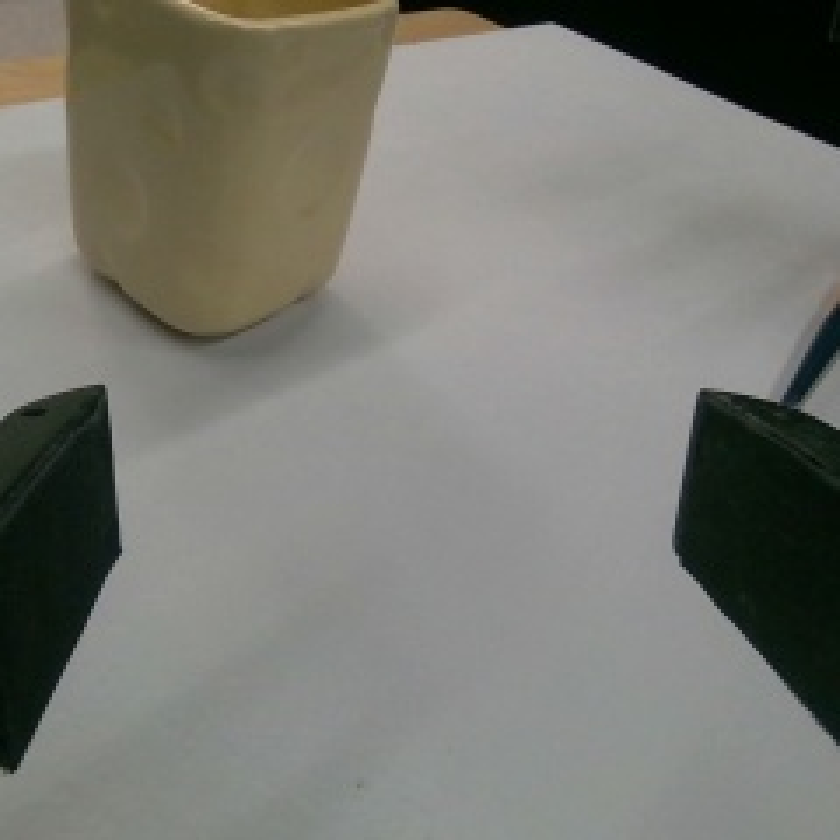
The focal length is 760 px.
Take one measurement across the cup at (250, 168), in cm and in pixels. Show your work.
Real size ≈ 9.9 cm
Opposite edges: (71, 168), (362, 168)
Size in pixels = 362 − 71 = 291 px
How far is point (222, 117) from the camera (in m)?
0.210
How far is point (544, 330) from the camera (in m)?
0.322
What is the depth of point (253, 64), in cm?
20.1
